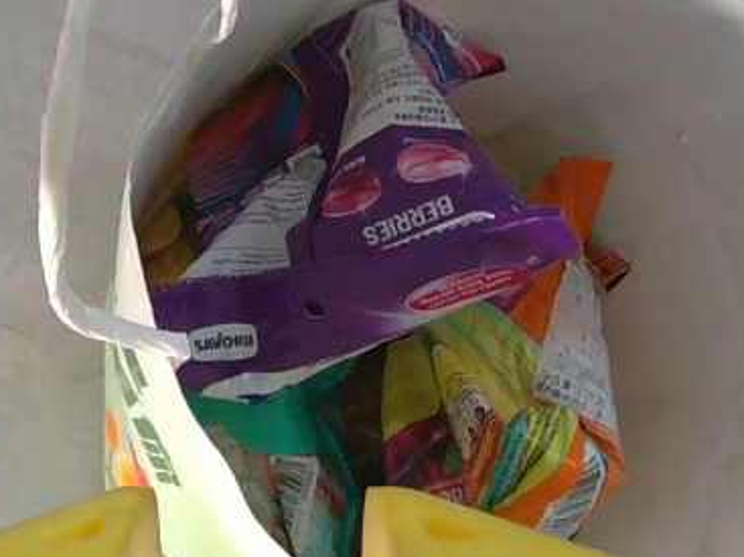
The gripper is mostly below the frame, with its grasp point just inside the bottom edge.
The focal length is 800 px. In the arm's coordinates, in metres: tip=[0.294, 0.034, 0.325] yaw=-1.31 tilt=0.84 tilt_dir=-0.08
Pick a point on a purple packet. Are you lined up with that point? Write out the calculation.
Purple packet: at (386, 225)
Spot straight below the gripper: (26, 506)
Error right in the image ≈ 0.061 m
Error up in the image ≈ 0.069 m
Image right, in the arm's axes = (cos(yaw), sin(yaw)) = (cos(-1.31), sin(-1.31)) = (0.258, -0.966)
Image up, in the arm's axes = (-sin(yaw), cos(yaw)) = (0.966, 0.258)
Move = error right * image right + error up * image up = 0.061 * (0.258, -0.966) + 0.069 * (0.966, 0.258) = (0.082, -0.041) m
New position = tip + move = (0.294, 0.034) + (0.082, -0.041) = (0.376, -0.007) m
Distance to move = sqrt(0.082^2 + (-0.041)^2) = 0.092 m
Lined up (within 0.02 m)? 0.092 >= 0.02, so no
